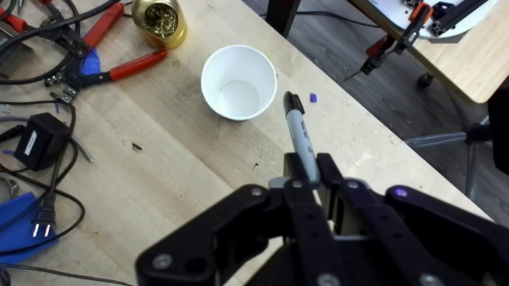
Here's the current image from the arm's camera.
Give me a length estimate for the power adapter. [mm]
76
The power adapter or the grey marker, farther from camera?
power adapter
